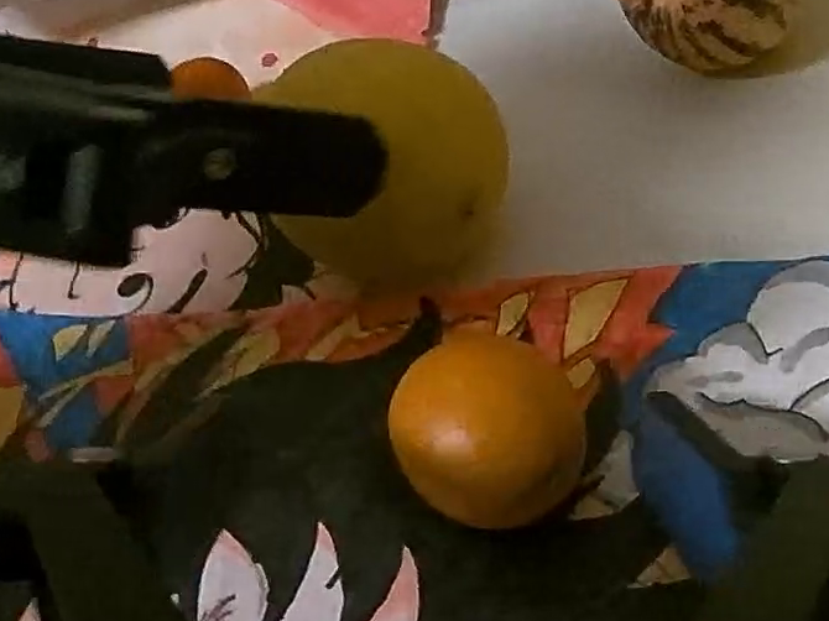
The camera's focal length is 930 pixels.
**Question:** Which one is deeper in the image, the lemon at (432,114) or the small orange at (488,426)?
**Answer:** lemon

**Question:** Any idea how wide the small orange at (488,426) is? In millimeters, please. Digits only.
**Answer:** 32

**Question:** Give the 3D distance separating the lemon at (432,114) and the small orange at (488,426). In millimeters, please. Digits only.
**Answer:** 74

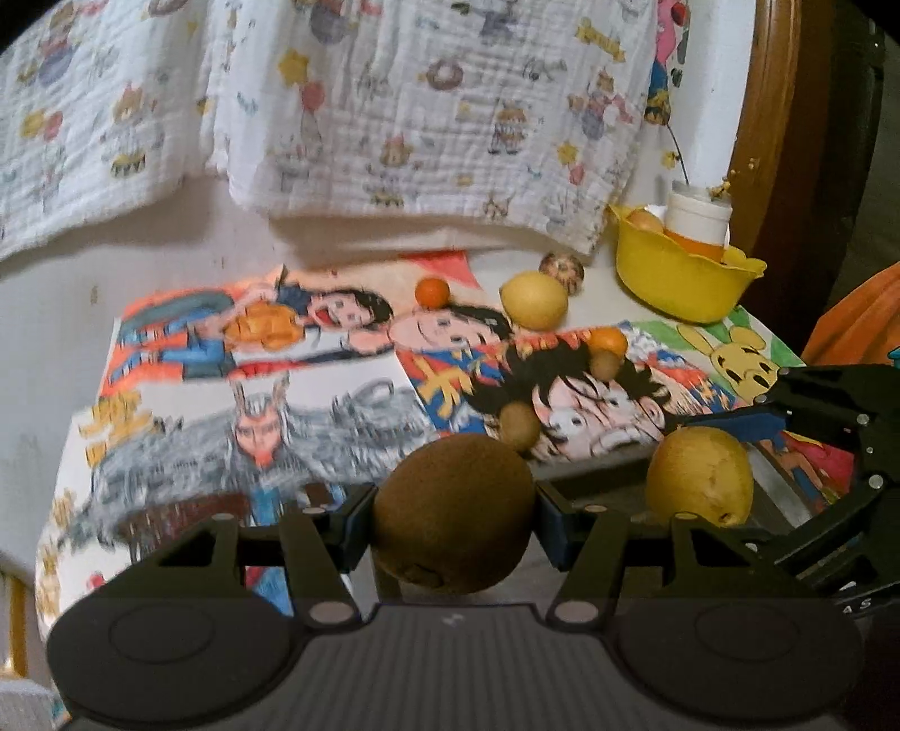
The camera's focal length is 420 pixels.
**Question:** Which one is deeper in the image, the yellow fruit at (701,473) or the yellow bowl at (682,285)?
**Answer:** yellow bowl

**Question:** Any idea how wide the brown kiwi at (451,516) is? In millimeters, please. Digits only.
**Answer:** 53

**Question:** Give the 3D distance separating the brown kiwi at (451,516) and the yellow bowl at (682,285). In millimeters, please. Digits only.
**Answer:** 418

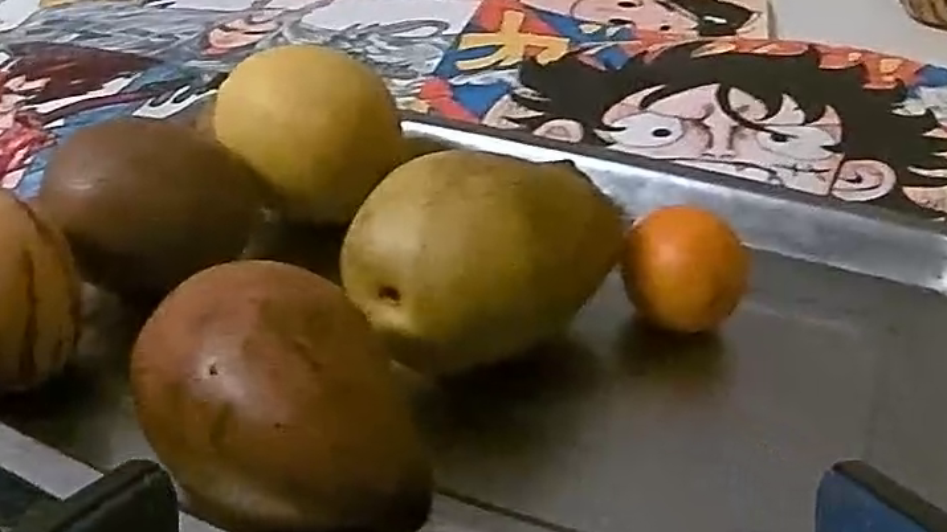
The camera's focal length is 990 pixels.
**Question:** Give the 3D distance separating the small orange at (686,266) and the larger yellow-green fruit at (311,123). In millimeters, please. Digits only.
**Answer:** 117

